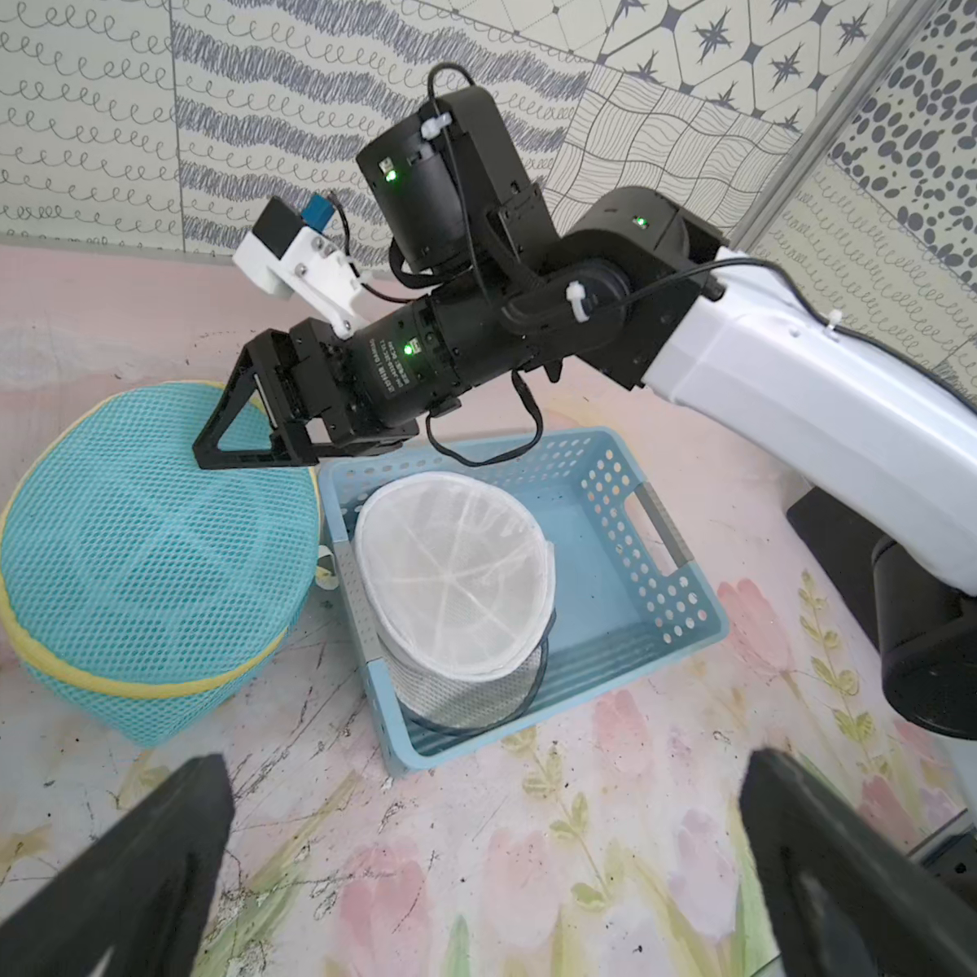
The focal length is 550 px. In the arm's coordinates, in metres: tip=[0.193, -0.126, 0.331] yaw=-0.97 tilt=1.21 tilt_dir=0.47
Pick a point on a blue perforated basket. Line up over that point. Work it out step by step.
Blue perforated basket: at (688, 584)
Going straight down, the gripper lands at: (311, 927)
Error right in the image: about 0.271 m
Error up in the image: about 0.227 m
Image right, in the arm's axes = (cos(yaw), sin(yaw)) = (cos(-0.97), sin(-0.97)) = (0.565, -0.825)
Image up, in the arm's axes = (-sin(yaw), cos(yaw)) = (0.825, 0.565)
Move = error right * image right + error up * image up = 0.271 * (0.565, -0.825) + 0.227 * (0.825, 0.565) = (0.340, -0.095) m
Target = tip + move = (0.193, -0.126) + (0.340, -0.095) = (0.533, -0.221) m
Length of the move = sqrt(0.340^2 + (-0.095)^2) = 0.353 m
Lined up before moving (within 0.02 m)? 0.353 >= 0.02, so no
